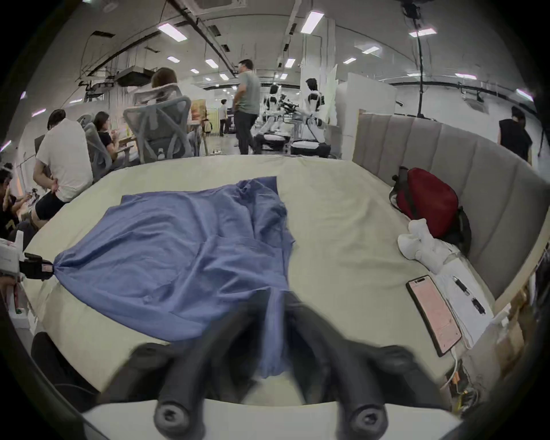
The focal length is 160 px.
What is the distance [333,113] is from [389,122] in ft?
9.311

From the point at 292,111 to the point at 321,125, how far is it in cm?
59.5

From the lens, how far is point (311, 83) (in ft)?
6.863

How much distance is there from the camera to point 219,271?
0.227 metres

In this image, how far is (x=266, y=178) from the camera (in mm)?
474

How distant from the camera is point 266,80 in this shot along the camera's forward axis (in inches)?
217.53

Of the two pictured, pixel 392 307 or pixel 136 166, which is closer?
pixel 392 307

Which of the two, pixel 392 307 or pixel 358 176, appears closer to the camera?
pixel 392 307

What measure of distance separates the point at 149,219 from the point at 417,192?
0.783 metres

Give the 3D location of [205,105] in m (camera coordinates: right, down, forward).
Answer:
(-0.833, -1.378, 1.523)

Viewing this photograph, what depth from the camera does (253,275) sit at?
22.7cm

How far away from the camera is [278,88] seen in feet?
9.199

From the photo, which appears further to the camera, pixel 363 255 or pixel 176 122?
pixel 176 122

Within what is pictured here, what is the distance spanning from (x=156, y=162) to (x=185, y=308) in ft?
3.851

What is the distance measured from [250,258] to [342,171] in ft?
2.335

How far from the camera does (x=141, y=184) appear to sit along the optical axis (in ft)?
1.925

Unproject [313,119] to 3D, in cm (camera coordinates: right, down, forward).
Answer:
(67.2, -173.9, 243.4)

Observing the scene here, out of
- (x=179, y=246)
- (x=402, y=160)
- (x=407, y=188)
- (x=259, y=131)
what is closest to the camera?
(x=179, y=246)

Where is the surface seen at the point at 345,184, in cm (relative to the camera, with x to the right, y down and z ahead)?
(28.0, -14.2, 60.3)

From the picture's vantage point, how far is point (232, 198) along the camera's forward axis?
1.265 ft

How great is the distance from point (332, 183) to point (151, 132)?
1.229 m

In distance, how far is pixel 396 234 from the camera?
0.349 meters

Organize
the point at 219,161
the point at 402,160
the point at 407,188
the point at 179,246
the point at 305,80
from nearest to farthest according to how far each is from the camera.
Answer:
1. the point at 179,246
2. the point at 407,188
3. the point at 402,160
4. the point at 219,161
5. the point at 305,80
